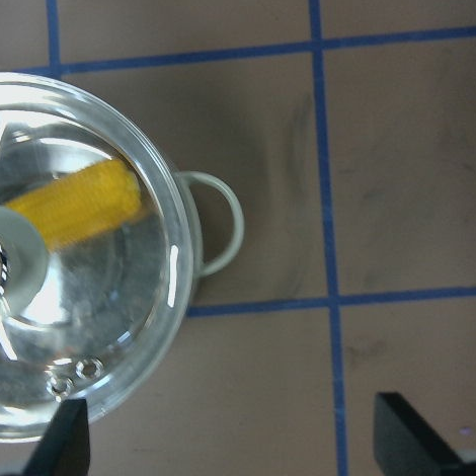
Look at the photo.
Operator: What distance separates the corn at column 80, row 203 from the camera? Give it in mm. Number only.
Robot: 340
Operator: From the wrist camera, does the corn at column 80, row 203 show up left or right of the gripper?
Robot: left
